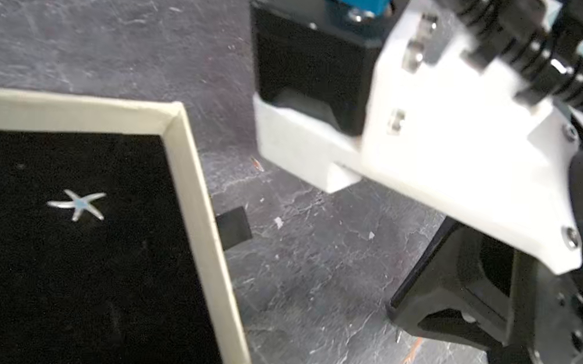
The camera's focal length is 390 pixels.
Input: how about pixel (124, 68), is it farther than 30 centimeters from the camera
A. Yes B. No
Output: B
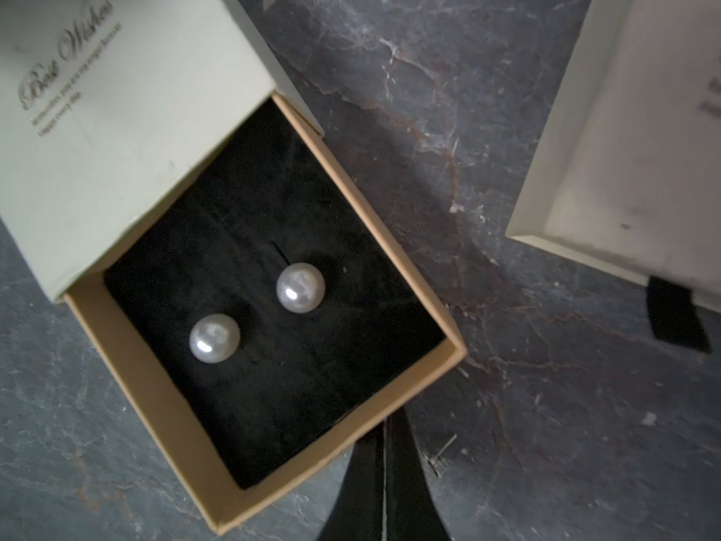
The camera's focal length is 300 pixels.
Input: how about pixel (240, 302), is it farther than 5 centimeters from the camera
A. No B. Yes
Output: B
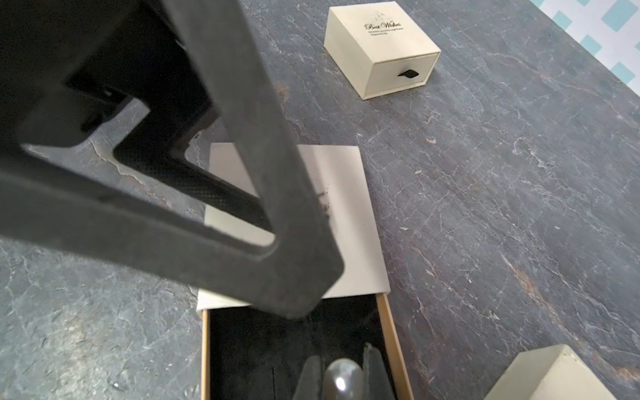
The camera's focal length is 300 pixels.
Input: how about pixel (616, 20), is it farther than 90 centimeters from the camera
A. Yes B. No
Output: B
